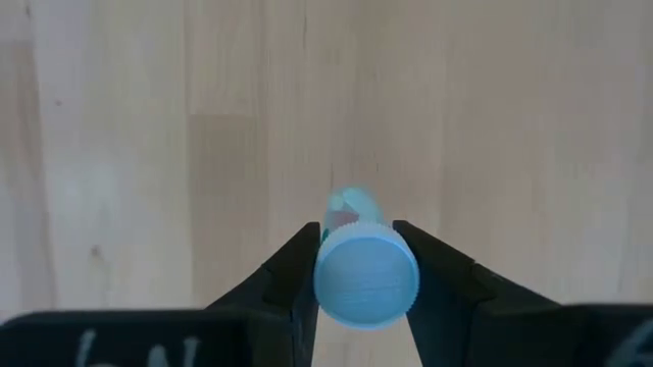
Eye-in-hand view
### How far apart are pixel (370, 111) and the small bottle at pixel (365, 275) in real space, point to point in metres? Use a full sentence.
Going straight from pixel (370, 111) to the small bottle at pixel (365, 275) covers 0.12 m.

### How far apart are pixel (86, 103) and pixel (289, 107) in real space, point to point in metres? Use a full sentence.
Going straight from pixel (86, 103) to pixel (289, 107) covers 0.13 m.

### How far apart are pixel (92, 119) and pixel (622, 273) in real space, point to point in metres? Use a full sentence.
Going straight from pixel (92, 119) to pixel (622, 273) covers 0.32 m.

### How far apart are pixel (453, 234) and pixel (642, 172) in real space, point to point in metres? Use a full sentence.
Going straight from pixel (453, 234) to pixel (642, 172) covers 0.10 m.

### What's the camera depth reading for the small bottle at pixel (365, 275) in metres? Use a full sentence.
The small bottle at pixel (365, 275) lies at roughly 0.08 m from the camera.

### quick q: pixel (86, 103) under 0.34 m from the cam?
yes

